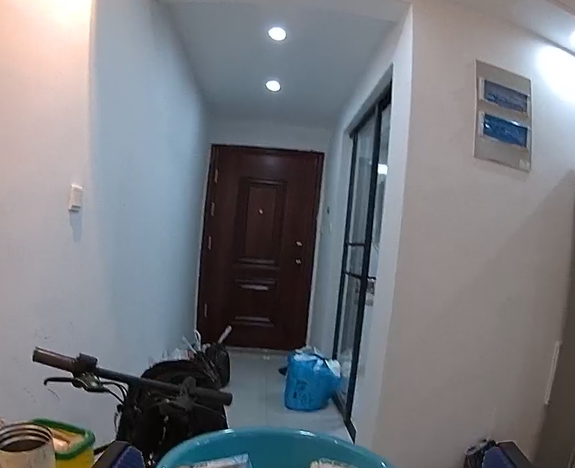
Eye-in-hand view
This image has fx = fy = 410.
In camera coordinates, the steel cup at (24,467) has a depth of 0.323 m.
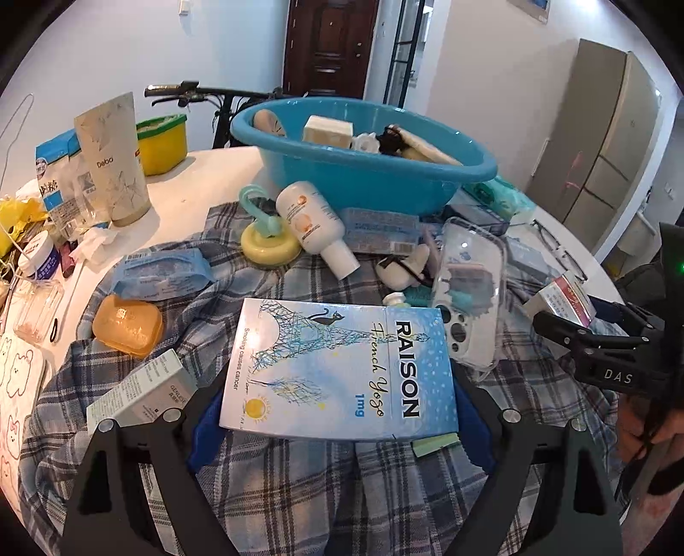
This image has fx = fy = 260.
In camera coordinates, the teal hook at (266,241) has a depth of 0.223 m.
